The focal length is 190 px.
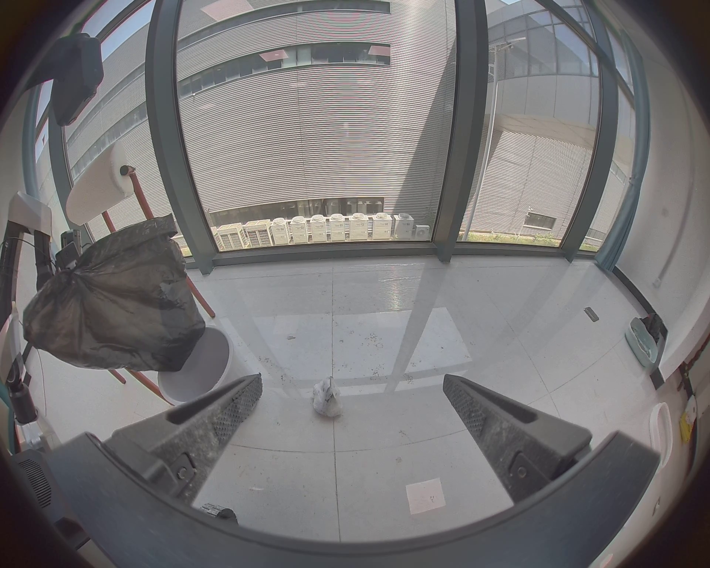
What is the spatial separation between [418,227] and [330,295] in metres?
0.71

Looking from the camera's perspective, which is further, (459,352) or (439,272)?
(439,272)

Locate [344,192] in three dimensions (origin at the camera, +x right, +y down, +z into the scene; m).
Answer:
(-0.055, -0.503, 0.991)

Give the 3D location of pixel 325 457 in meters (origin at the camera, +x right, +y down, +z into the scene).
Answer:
(-0.085, 0.513, 0.445)

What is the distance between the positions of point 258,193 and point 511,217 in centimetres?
169.5

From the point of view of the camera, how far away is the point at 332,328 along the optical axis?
80.8 centimetres

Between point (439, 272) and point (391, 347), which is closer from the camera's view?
point (391, 347)

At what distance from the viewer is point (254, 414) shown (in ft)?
1.71

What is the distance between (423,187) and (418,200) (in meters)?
0.08

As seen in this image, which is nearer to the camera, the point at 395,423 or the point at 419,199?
the point at 395,423

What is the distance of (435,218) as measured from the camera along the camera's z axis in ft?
3.69

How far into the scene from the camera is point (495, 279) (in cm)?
104.7

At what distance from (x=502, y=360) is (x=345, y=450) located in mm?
705

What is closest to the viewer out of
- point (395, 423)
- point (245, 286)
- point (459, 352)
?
point (395, 423)

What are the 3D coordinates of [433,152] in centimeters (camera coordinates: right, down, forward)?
(42.3, -70.6, 86.0)

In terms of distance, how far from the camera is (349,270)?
110.9cm

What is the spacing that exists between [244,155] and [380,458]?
1.38m

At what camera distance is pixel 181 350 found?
409 millimetres

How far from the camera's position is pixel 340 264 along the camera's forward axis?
45.33 inches

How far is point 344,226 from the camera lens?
1.13m

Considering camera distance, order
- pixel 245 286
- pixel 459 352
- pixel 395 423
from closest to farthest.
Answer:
1. pixel 395 423
2. pixel 459 352
3. pixel 245 286

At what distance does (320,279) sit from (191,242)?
32.98 inches

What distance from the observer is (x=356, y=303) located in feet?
3.00
